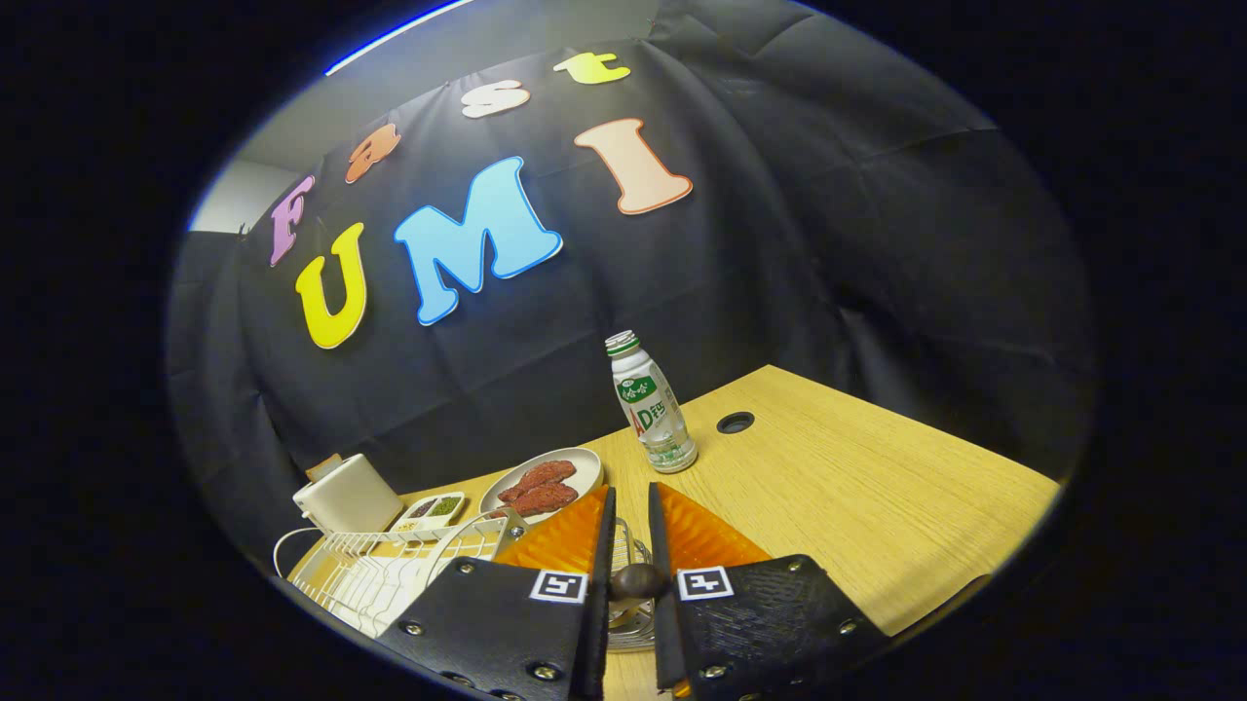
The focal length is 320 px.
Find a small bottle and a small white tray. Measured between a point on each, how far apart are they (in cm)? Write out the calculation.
Small bottle: pixel (652, 403), depth ≈ 33.5 cm
Small white tray: pixel (434, 509), depth ≈ 43.7 cm
Offset in the image plane ≈ 46.1 cm
Depth offset = 43.7 − 33.5 = 10.2 cm
Total distance = √(offset in the image plane² + depth offset²) = √(46.1² + 10.2²) = 47.2 cm
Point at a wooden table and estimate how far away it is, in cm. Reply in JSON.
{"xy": [878, 487], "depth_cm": 19.4}
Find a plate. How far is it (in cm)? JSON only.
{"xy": [585, 465], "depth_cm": 45.5}
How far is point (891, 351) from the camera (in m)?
0.495
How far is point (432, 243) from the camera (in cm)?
54.4
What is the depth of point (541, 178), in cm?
53.5
